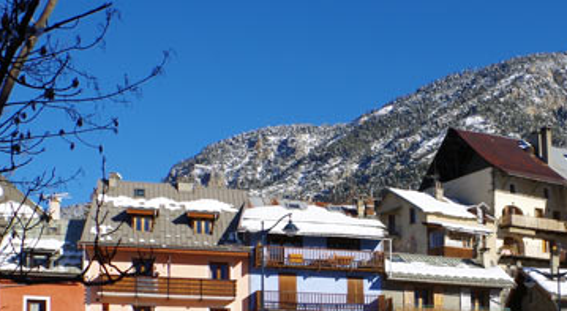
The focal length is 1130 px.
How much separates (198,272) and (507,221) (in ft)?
100.0

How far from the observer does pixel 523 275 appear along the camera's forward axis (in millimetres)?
61415

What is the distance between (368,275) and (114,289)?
1308cm

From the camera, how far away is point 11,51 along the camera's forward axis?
774cm

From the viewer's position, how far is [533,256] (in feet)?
258

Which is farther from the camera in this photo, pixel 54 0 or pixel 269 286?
pixel 269 286

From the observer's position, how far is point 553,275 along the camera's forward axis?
60099 millimetres

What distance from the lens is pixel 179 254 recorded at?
2130 inches

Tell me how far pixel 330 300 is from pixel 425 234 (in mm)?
16438

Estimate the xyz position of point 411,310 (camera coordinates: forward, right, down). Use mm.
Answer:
(56693, 6452, 7819)

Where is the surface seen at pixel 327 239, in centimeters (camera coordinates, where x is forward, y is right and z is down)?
(5698, 223, 422)

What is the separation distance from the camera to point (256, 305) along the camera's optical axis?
180 feet

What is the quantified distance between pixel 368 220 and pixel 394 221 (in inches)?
647

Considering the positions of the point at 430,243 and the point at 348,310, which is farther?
the point at 430,243

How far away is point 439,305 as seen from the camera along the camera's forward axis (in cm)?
5805

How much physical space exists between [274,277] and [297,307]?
6.25ft

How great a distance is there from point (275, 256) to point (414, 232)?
1860 cm

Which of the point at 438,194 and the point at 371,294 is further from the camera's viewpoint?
the point at 438,194

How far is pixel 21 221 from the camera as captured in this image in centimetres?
899

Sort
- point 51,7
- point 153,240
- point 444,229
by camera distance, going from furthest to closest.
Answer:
point 444,229
point 153,240
point 51,7

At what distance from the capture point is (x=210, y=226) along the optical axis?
184ft

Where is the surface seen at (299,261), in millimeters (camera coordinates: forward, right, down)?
(55644, 780, 5208)

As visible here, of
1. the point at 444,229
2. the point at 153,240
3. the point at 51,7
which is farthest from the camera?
the point at 444,229
